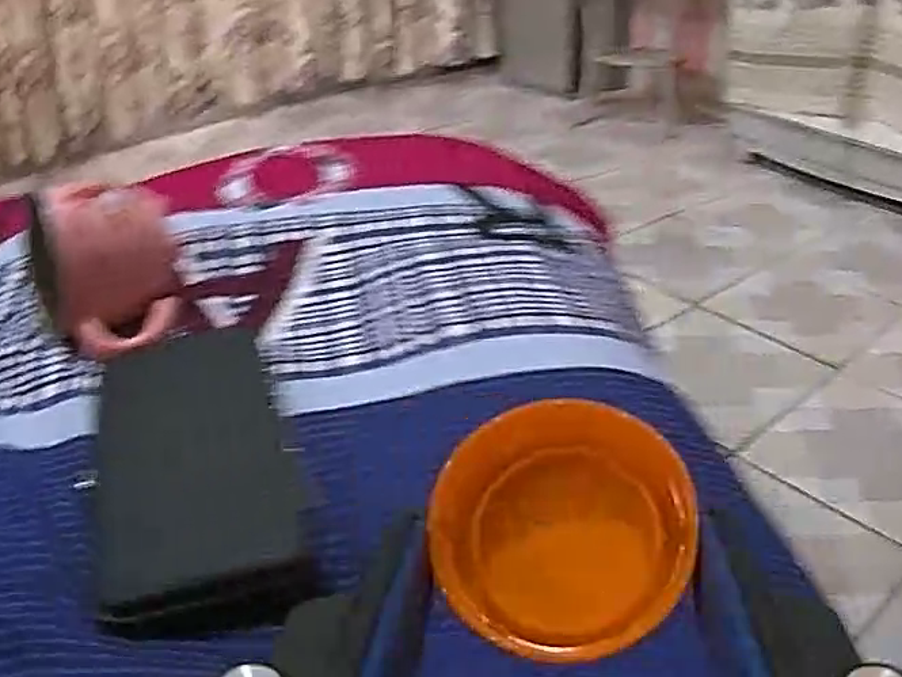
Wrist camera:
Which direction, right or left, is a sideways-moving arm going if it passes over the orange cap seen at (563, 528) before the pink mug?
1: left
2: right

1

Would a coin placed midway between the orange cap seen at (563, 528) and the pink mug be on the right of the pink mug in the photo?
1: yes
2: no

1

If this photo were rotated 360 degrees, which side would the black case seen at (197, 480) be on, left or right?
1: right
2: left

2

